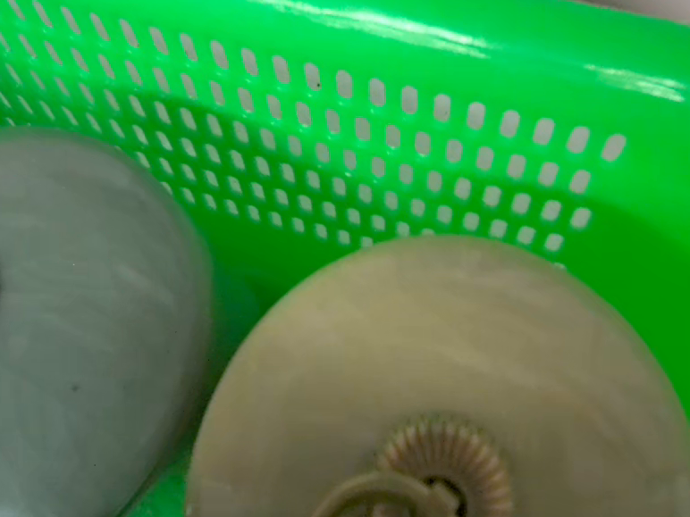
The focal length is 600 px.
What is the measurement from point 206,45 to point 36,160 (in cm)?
4.0

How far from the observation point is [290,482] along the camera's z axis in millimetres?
81

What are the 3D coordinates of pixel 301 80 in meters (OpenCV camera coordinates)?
(-0.009, -0.036, 0.131)

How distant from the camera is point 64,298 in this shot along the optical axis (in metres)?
0.108

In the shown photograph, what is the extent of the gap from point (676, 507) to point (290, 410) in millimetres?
52

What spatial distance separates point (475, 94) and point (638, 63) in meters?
0.030

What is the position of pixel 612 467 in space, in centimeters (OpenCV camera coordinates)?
(3.5, 2.5, 7.7)

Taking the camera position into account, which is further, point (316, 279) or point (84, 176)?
point (84, 176)

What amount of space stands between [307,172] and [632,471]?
10.3cm

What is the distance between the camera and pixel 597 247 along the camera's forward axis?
0.135 m

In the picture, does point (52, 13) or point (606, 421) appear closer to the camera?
point (606, 421)

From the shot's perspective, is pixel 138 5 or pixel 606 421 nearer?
pixel 606 421

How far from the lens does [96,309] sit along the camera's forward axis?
0.108 m

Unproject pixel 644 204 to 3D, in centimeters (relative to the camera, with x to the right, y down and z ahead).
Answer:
(6.3, -1.1, 12.0)

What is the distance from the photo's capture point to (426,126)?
12.7 centimetres

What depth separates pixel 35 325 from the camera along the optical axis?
10.5cm

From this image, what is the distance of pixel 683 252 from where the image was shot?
0.121 metres

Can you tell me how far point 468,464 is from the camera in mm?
75

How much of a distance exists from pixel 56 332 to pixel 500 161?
0.090 m

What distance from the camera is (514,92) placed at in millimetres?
112
